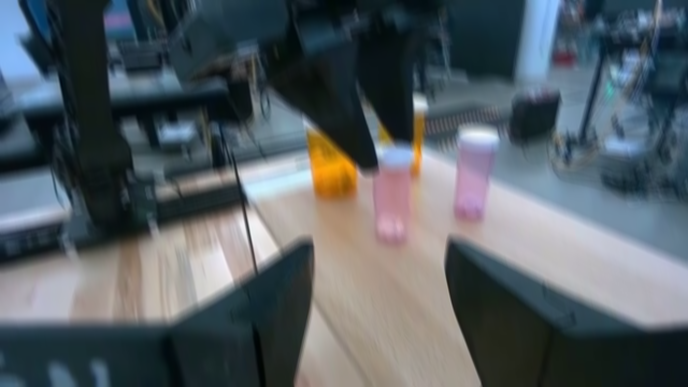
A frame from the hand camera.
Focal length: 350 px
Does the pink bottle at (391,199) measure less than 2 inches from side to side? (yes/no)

Yes.

